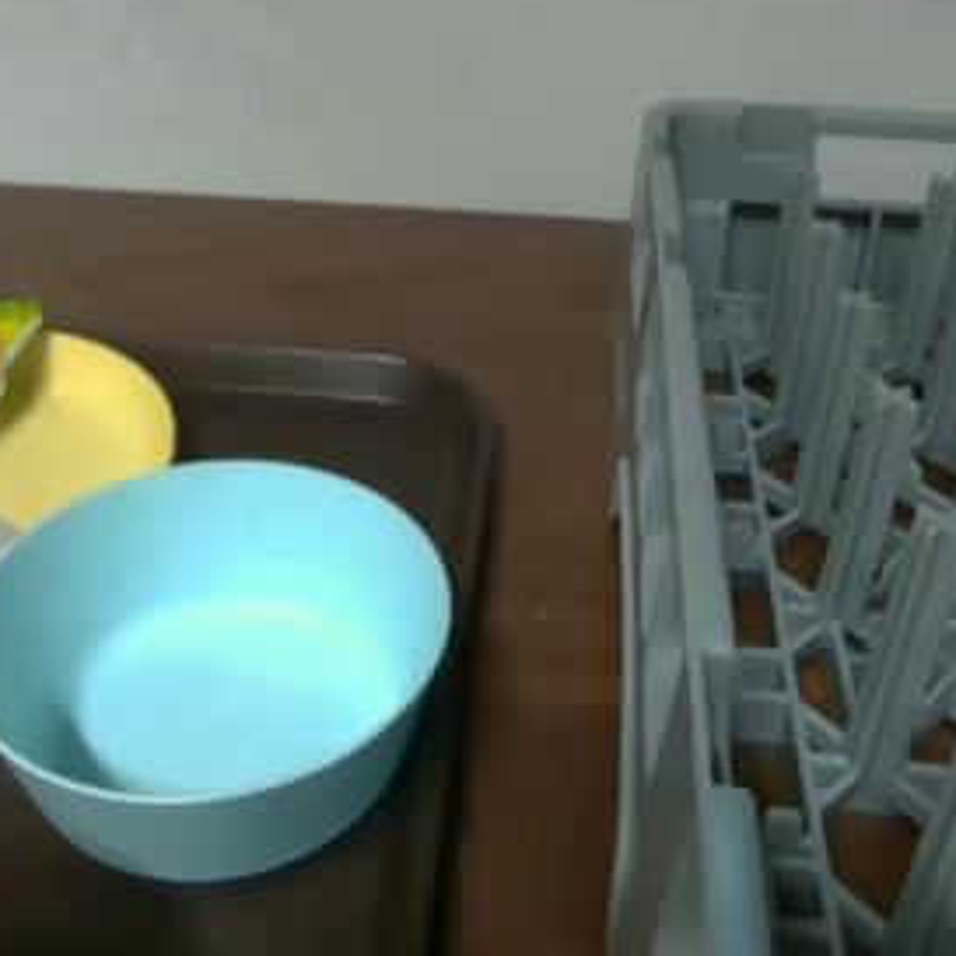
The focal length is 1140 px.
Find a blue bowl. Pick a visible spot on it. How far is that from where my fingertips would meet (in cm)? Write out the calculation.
Where the fingertips would meet: at (449, 794), depth ≈ 9.5 cm
Blue bowl: at (208, 670), depth ≈ 31.9 cm
Ahead = object depth - fingertip depth = 31.9 - 9.5 = 22.4 cm
Right of the fingertips ≈ -6.8 cm
Down from the fingertips ≈ 4.8 cm
Straight-line distance = sqrt(ahead^2 + right^2 + down^2) = sqrt(22.4^2 + (-6.8)^2 + 4.8^2) = 23.9 cm
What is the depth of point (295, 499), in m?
0.327
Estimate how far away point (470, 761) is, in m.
0.302
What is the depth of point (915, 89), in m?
0.550
